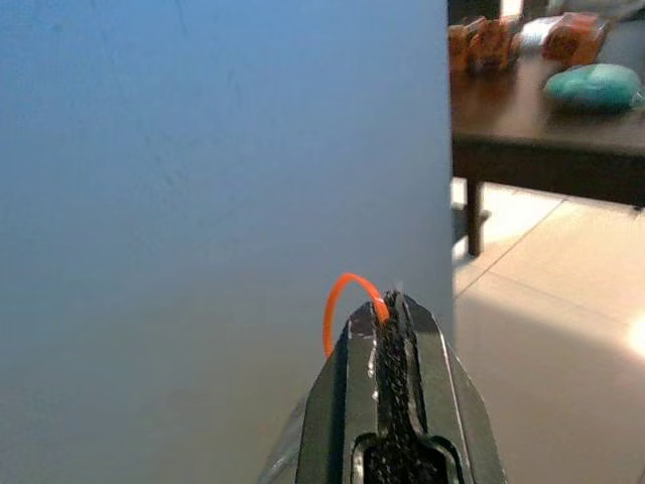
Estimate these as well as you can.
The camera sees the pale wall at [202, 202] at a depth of 300 millimetres.
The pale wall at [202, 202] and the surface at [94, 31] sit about 121 millimetres from each other.
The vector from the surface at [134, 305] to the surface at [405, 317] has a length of 252 millimetres.
